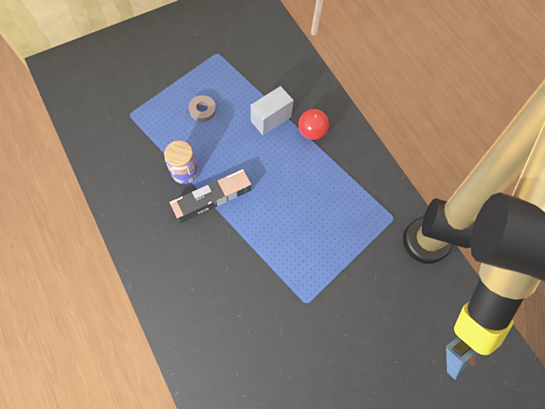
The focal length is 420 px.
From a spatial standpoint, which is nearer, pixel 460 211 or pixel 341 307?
pixel 460 211

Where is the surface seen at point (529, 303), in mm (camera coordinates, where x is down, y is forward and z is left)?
(377, 1608, -979)

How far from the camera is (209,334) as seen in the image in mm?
938

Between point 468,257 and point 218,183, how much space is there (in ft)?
3.754

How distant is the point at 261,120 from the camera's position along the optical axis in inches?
41.72

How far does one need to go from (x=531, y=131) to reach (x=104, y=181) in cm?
91.3

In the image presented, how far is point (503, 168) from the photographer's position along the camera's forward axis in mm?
701

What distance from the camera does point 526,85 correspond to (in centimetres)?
197.6

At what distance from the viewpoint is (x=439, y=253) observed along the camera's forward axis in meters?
0.987

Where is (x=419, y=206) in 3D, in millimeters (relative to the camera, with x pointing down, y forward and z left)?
(4, 1066, -370)

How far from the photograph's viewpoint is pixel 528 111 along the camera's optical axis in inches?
24.69

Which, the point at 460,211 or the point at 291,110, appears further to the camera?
the point at 291,110

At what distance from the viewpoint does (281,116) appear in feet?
3.598

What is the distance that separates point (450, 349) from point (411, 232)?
0.434 meters

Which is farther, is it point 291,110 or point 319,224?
point 291,110

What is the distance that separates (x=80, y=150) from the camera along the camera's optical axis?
42.66 inches

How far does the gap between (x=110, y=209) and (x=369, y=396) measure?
73.5 centimetres

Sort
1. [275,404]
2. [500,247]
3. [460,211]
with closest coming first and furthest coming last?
[500,247]
[460,211]
[275,404]

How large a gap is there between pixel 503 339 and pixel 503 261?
0.177 m

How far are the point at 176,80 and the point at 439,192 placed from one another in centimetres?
116.9

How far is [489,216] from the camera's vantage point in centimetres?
49.7

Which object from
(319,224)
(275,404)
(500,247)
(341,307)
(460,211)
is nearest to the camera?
(500,247)

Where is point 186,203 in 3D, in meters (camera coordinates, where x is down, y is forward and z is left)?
(-0.002, 1.000, 0.204)
